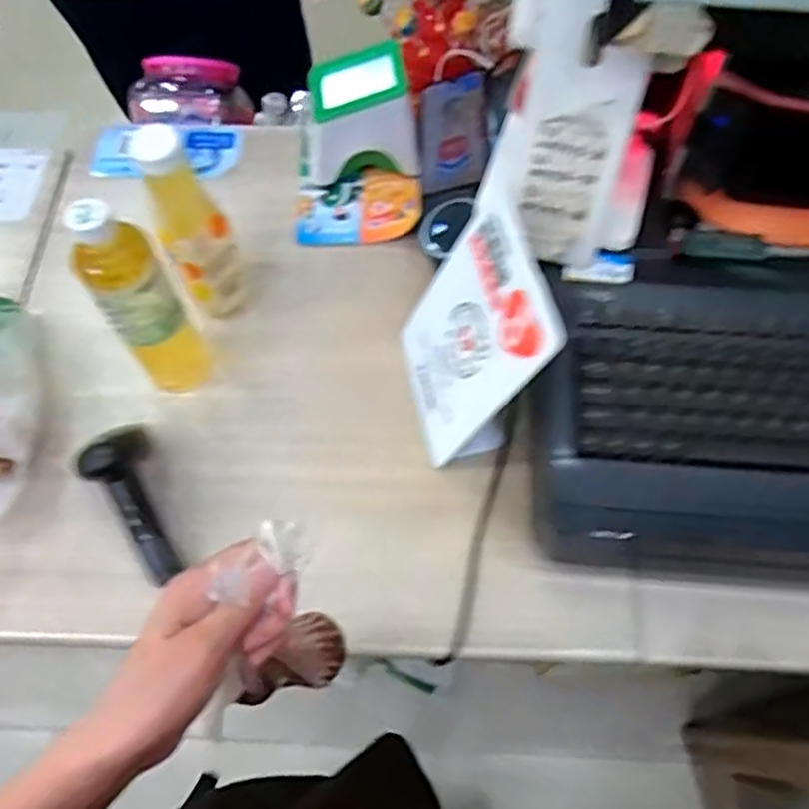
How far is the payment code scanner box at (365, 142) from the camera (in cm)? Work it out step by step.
Edges: (364, 47), (362, 244)
Real size ≈ 21.0 cm
Apparent size = √((364 - 362)² + (244 - 47)²) = 197 px
Focal length ≈ 700 px
Depth = focal length × real size / apparent size = 700 × 21.0 / 197 = 74.6 cm
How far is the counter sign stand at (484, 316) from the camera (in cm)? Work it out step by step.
Edges: (506, 199), (435, 467)
Real size ≈ 23.0 cm
Apparent size = √((506 - 435)² + (467 - 199)²) = 277 px
Depth = focal length × real size / apparent size = 700 × 23.0 / 277 = 58.1 cm
